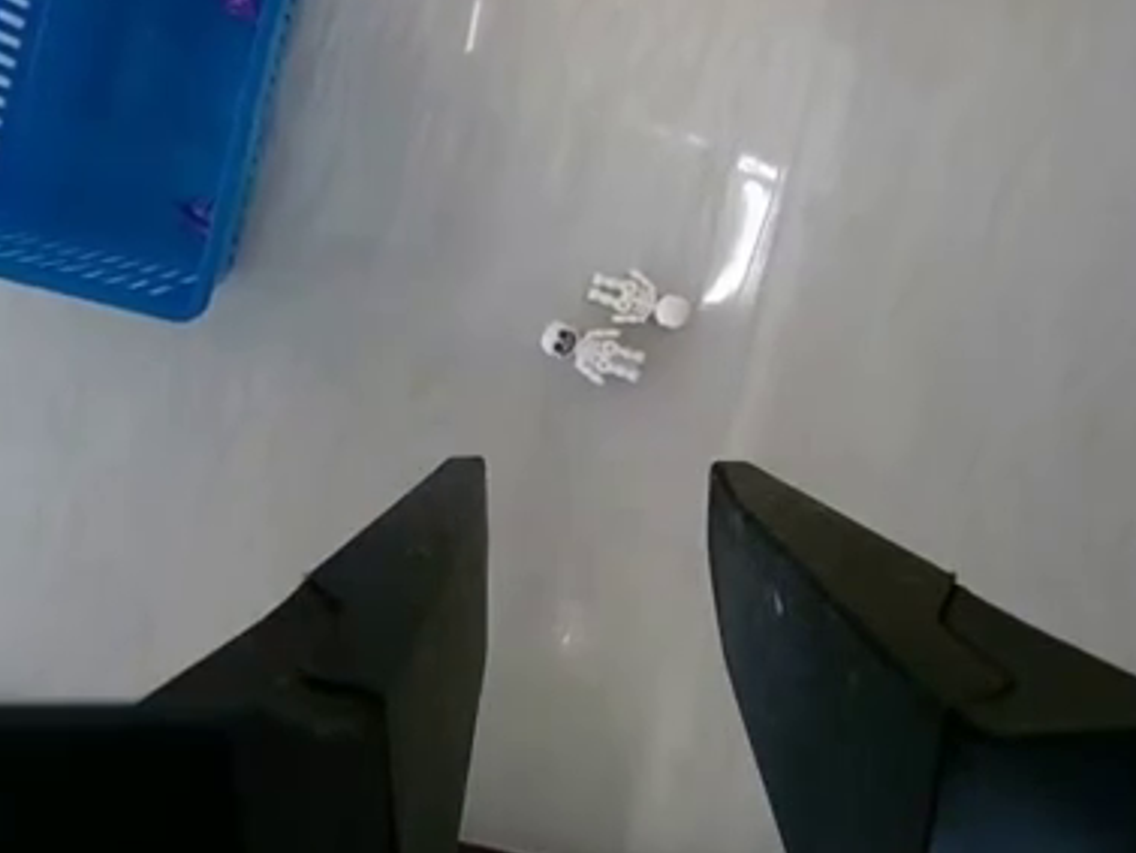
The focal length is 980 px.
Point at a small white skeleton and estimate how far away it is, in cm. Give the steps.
Pixel: (595, 351)
Endpoints: (548, 350), (644, 361)
Apparent size = √((644 − 548)² + (361 − 350)²) = 97 px
True size ≈ 3.3 cm
Distance = focal length × true size ÷ apparent size = 980 × 3.3 ÷ 97 = 33.3 cm
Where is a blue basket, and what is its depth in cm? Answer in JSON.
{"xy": [76, 76], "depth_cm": 34.0}
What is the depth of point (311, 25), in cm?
34.2
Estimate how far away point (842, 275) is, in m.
0.337
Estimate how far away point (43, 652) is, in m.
0.350
